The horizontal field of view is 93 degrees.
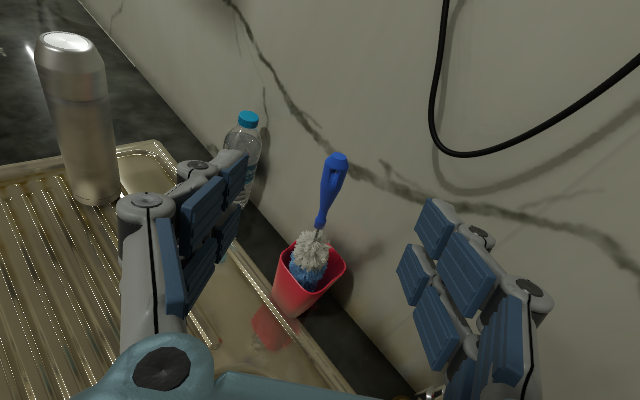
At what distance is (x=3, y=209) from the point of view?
44.6cm

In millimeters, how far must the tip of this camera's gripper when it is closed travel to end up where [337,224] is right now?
320

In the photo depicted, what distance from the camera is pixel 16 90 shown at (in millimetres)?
611

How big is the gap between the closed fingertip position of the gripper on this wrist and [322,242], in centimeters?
25.2

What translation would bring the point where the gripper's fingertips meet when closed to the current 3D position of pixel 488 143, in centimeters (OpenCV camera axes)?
(15.6, -6.8, 14.0)

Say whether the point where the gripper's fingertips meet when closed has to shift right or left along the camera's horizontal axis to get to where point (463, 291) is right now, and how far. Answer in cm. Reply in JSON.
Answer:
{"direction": "right", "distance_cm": 4.7}

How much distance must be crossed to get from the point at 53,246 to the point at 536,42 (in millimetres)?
620

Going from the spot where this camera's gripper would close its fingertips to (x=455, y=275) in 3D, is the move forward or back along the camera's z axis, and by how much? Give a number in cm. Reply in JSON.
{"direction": "back", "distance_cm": 3.5}

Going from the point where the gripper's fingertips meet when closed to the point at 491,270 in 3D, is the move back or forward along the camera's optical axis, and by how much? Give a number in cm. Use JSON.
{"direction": "back", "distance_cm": 4.8}

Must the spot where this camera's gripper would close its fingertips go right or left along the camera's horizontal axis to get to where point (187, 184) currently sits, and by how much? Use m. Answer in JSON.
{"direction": "left", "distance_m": 0.050}

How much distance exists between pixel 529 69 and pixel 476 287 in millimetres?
235

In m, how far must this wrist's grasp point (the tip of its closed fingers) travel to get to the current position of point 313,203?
0.341

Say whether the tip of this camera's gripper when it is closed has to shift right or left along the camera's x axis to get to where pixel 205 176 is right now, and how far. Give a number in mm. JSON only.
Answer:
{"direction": "left", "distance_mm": 46}

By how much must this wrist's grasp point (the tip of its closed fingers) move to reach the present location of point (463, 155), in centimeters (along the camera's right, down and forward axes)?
(11.9, -5.2, 11.3)

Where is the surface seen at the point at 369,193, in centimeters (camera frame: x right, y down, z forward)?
(6.6, -0.9, 40.5)

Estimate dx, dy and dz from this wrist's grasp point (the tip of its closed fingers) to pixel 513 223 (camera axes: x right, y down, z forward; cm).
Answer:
(18.4, 0.9, 14.7)

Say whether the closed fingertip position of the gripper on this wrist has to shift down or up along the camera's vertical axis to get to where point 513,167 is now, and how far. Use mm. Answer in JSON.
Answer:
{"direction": "up", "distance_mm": 44}

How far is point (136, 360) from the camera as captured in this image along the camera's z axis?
0.046 metres

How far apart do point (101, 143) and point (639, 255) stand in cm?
60.4

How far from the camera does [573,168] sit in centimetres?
25.1
